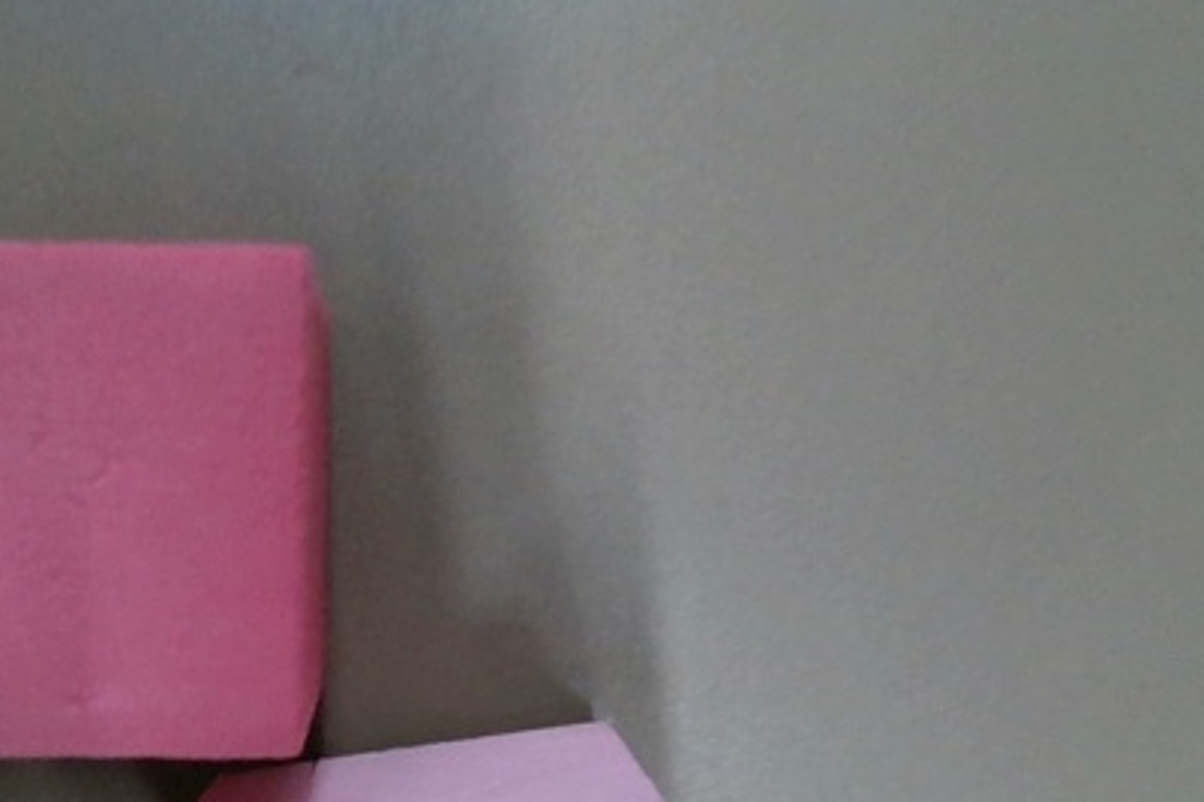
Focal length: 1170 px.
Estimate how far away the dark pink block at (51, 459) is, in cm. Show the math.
Actual size ≈ 5.8 cm
Edges: (51, 244), (51, 758)
Apparent size = 758 - 244 = 514 px
Distance from the camera = focal length * actual size / apparent size = 1170 * 5.8 / 514 = 13.2 cm
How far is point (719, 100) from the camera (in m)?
0.196
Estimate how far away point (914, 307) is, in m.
0.201
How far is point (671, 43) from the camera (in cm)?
19.5
